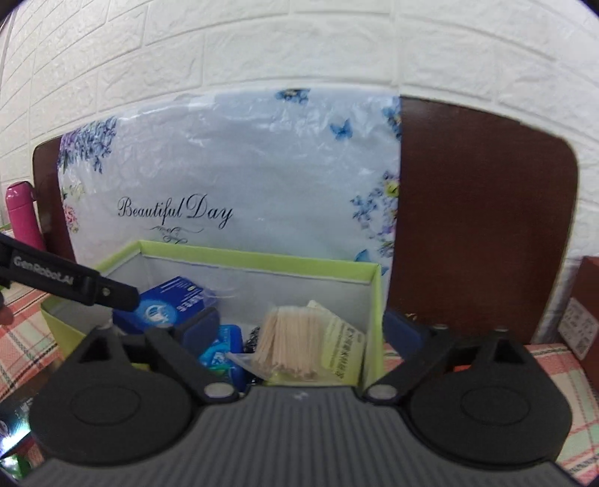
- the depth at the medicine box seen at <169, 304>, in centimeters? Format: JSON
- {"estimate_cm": 24.1}
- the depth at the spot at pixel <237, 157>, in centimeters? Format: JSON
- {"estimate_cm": 24.9}
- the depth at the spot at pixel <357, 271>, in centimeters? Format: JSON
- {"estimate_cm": 25.0}
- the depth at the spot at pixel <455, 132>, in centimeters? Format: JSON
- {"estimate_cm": 20.0}
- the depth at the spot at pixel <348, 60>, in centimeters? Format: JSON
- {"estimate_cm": 21.8}
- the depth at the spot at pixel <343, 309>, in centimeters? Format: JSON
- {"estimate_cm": 26.4}
